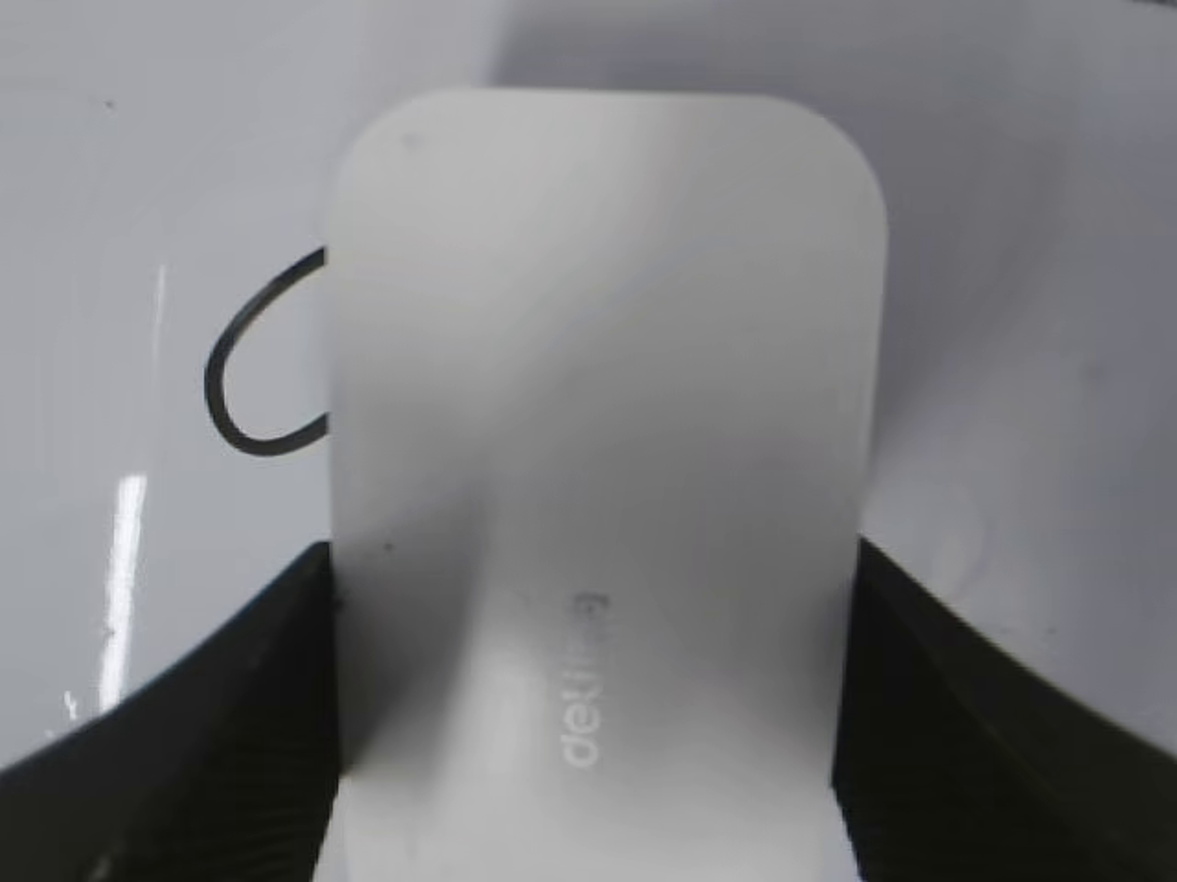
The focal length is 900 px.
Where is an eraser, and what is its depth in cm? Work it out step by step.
Pixel: (598, 462)
Opposite edges: (333, 485), (863, 485)
Size in the image = 863 - 333 = 530 px
True size ≈ 6.2 cm
Distance = focal length × true size / size in the image = 900 × 6.2 / 530 = 10.5 cm
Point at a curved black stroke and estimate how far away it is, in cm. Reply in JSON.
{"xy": [216, 379], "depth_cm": 17.5}
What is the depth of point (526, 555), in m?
0.107
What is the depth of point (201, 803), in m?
0.071
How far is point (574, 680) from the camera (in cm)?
11.0
